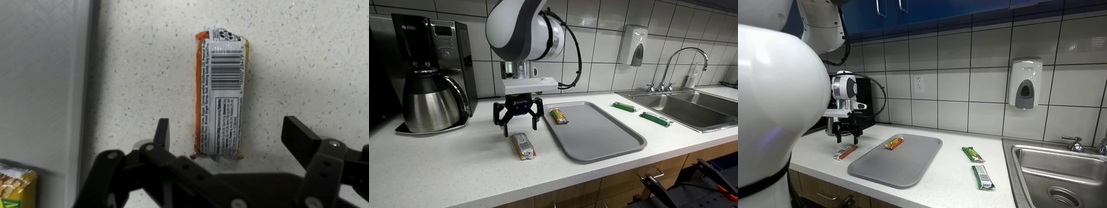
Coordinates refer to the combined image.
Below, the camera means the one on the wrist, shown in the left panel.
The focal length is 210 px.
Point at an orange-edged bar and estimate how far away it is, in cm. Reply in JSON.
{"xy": [222, 95], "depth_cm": 17.4}
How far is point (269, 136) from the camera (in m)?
0.211
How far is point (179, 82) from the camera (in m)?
0.197
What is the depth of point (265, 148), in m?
0.214
